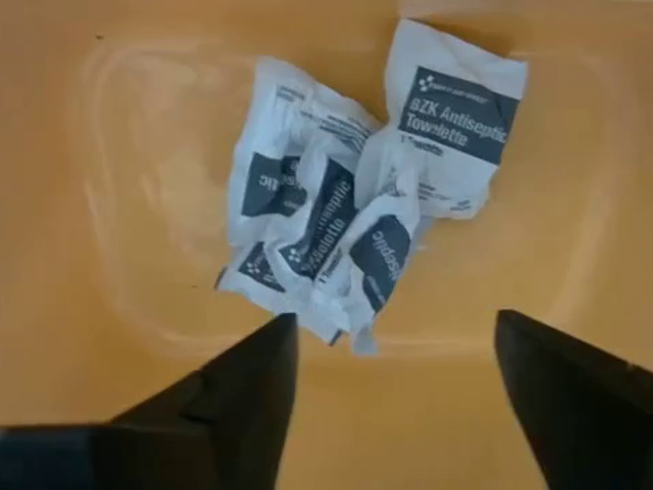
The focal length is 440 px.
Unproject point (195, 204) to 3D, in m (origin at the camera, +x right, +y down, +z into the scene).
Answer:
(-0.043, -0.013, 0.148)

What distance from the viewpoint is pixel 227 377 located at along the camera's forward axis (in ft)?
0.23

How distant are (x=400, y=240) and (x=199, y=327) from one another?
90mm

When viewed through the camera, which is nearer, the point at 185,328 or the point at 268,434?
the point at 268,434

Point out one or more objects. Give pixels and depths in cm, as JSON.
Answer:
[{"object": "yellow tray", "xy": [120, 164], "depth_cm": 14.2}]

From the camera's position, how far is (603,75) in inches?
4.97

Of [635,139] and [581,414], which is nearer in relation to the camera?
[581,414]

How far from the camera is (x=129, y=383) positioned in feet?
0.52

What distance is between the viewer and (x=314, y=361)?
0.565 feet

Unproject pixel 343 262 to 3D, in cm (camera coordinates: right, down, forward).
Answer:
(0.5, 0.5, 12.3)

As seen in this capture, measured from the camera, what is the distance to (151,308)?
166 millimetres

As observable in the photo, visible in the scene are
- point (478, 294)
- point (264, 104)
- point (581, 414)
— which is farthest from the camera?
point (478, 294)

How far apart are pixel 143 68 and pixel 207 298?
0.08 m

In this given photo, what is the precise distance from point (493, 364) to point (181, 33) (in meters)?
0.16

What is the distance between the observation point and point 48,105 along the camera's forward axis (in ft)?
0.42

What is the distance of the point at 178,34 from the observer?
124 millimetres

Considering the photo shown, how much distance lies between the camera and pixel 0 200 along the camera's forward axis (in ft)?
0.38

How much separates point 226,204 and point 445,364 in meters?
0.10
